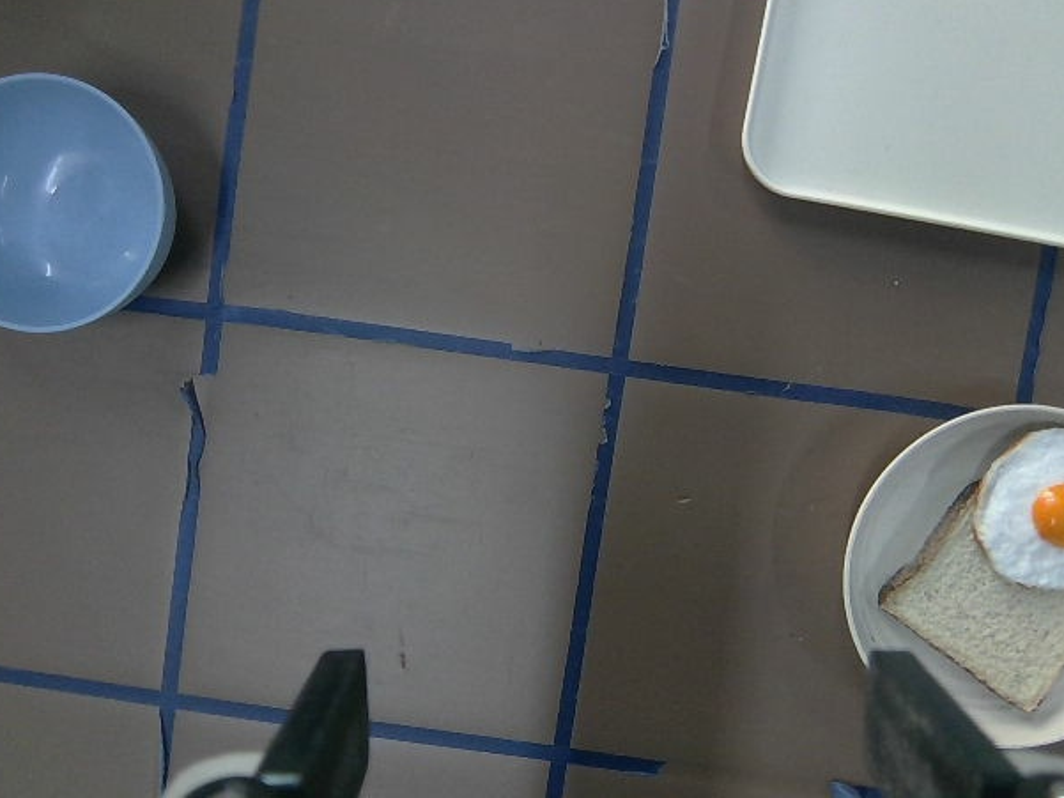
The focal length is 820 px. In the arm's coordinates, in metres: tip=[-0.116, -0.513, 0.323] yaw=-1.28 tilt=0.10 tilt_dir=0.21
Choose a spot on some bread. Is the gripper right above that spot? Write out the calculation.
Bread: at (1011, 634)
Where the gripper would land: (568, 467)
Gap right in the picture ≈ 0.255 m
Gap up in the picture ≈ -0.100 m
Picture right, in the arm's axes = (cos(yaw), sin(yaw)) = (cos(-1.28), sin(-1.28)) = (0.287, -0.958)
Picture up, in the arm's axes = (-sin(yaw), cos(yaw)) = (0.958, 0.287)
Move = gap right × picture right + gap up × picture up = 0.255 × (0.287, -0.958) + (-0.100) × (0.958, 0.287) = (-0.023, -0.273) m
Goal = tip + move = (-0.116, -0.513) + (-0.023, -0.273) = (-0.139, -0.786) m
Length of the move = √((-0.023)² + (-0.273)²) = 0.274 m
Lined up (within 0.02 m)? 0.274 ≥ 0.02, so no
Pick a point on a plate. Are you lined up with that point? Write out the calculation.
Plate: at (917, 487)
Where the gripper would land: (568, 467)
Gap right in the picture ≈ 0.204 m
Gap up in the picture ≈ -0.015 m
Picture right, in the arm's axes = (cos(yaw), sin(yaw)) = (cos(-1.28), sin(-1.28)) = (0.287, -0.958)
Picture up, in the arm's axes = (-sin(yaw), cos(yaw)) = (0.958, 0.287)
Move = gap right × picture right + gap up × picture up = 0.204 × (0.287, -0.958) + (-0.015) × (0.958, 0.287) = (0.044, -0.200) m
Goal = tip + move = (-0.116, -0.513) + (0.044, -0.200) = (-0.072, -0.713) m
Length of the move = √(0.044² + (-0.200)²) = 0.205 m
Lined up (within 0.02 m)? 0.205 ≥ 0.02, so no
